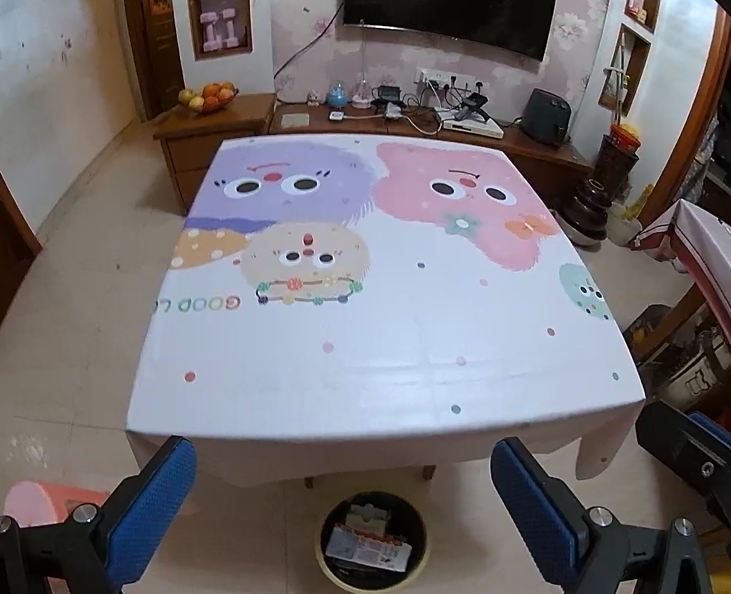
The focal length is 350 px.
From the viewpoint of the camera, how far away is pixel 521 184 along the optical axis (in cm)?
67.8

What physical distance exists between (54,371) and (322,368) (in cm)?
132.1

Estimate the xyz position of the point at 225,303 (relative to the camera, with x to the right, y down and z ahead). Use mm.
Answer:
(-170, 5, 404)

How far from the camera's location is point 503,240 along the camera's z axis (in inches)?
21.07

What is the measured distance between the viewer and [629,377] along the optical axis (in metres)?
0.386

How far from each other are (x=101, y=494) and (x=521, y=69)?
2.655 metres

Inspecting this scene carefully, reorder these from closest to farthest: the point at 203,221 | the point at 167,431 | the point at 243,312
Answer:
the point at 167,431 → the point at 243,312 → the point at 203,221

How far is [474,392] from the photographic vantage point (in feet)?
1.171

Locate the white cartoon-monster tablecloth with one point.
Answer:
(370, 353)

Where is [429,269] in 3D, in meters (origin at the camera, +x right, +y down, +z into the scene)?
(0.087, -0.038, 0.470)

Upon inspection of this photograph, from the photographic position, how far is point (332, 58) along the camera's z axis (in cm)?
149.7

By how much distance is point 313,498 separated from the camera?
82.7 centimetres

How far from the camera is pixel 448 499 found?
0.847 metres

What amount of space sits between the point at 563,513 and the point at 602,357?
0.443 meters

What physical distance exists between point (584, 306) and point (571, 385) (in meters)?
0.153

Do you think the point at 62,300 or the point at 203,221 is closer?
the point at 203,221

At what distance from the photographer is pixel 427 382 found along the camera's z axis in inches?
14.17

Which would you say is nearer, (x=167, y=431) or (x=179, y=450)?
(x=179, y=450)
